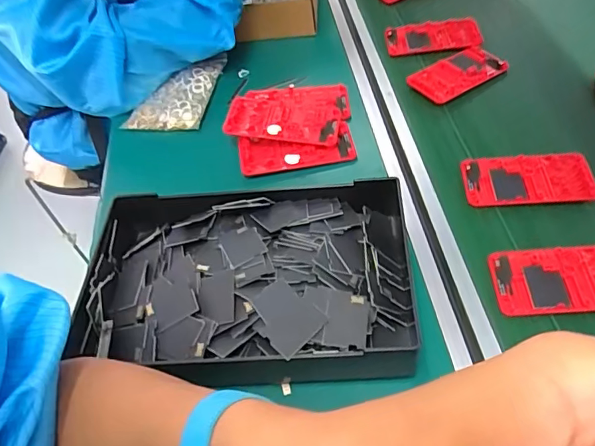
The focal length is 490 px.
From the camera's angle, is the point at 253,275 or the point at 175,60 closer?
the point at 253,275

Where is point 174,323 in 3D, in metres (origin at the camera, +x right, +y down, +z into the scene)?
(-0.089, 0.074, 0.366)

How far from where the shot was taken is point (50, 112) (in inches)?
32.44

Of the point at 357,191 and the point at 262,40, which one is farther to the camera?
the point at 262,40

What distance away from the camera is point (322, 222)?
40.9cm

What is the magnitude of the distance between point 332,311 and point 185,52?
0.405 m

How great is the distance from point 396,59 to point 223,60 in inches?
9.01

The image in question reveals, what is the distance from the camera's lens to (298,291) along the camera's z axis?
1.214 ft

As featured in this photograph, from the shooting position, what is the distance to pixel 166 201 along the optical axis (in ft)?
1.481

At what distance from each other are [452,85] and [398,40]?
0.119 metres

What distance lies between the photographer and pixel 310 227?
40.8 centimetres

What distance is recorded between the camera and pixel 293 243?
40.1cm

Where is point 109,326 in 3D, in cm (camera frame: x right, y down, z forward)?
(-13.8, 7.6, 37.3)

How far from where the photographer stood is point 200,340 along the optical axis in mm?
359

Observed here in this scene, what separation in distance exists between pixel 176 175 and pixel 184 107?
97mm

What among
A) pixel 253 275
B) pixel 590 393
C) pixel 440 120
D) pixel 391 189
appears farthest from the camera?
pixel 440 120

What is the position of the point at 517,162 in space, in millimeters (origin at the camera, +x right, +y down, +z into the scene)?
(223, -62, 482)

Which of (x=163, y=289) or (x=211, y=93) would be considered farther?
(x=211, y=93)

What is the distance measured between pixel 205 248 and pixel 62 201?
1.721m

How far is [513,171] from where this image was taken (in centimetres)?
47.7

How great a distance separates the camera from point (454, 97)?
568 millimetres

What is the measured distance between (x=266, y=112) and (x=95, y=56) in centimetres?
20.0

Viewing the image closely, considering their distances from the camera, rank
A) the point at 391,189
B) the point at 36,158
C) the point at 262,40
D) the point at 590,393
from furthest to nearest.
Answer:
the point at 36,158 > the point at 262,40 > the point at 391,189 > the point at 590,393
